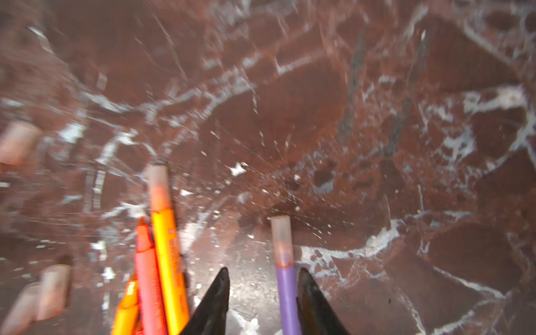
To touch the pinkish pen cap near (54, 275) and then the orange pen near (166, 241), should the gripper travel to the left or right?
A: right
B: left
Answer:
A: right
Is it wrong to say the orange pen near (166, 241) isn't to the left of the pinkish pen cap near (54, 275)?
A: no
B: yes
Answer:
A: no
